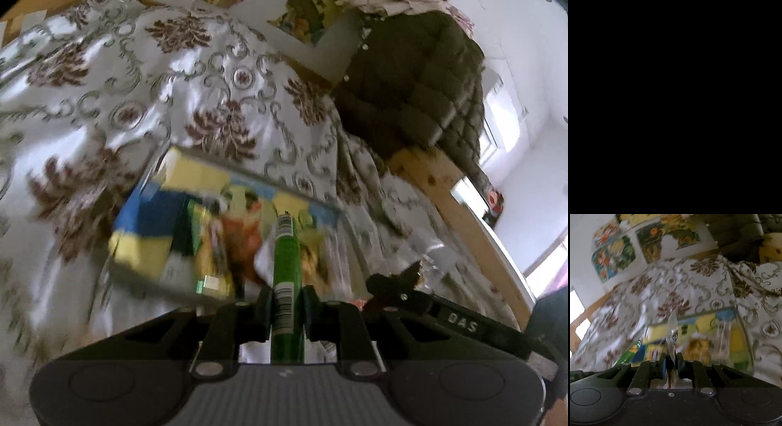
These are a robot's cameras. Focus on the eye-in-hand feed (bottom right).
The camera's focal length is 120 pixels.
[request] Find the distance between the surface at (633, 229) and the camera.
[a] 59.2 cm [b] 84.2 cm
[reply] b
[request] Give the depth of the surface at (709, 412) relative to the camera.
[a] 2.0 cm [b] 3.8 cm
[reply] b
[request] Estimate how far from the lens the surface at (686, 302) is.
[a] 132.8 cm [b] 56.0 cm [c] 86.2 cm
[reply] b
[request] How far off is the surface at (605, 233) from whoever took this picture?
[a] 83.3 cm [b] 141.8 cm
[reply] a
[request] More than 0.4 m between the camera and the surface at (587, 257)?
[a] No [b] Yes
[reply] b
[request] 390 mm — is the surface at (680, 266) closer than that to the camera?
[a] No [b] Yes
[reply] a
